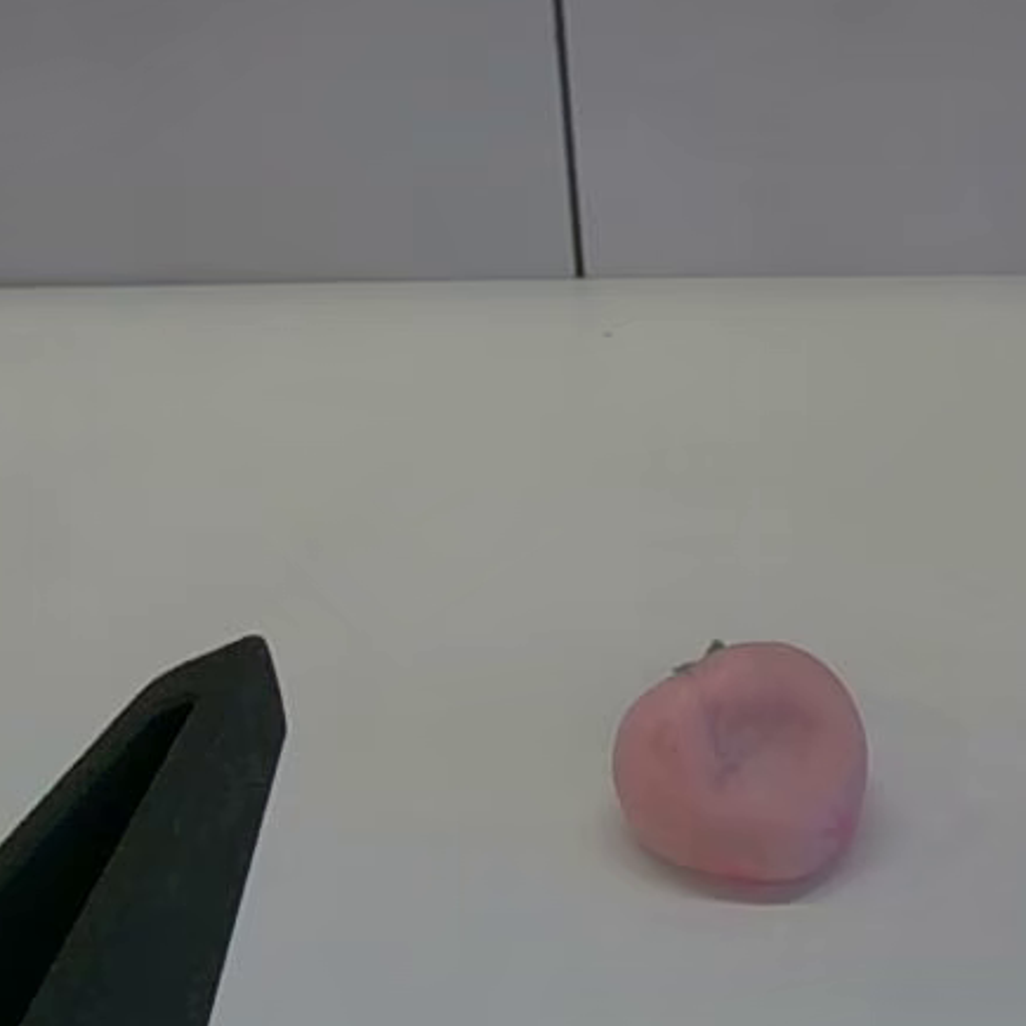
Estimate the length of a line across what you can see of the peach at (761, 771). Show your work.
Physical span ≈ 6.1 cm
Endpoints: (612, 771), (869, 771)
Apparent span = 869 - 612 = 257 px
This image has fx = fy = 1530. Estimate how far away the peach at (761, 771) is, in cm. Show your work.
Depth = focal length · physical span / apparent span = 1530 · 6.1 / 257 = 36.3 cm
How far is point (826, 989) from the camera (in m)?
0.35
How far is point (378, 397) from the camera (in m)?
0.61
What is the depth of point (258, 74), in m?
0.65
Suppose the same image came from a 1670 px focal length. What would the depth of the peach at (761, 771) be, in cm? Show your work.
Depth = focal length · physical span / apparent span = 1670 · 6.1 / 257 = 39.6 cm
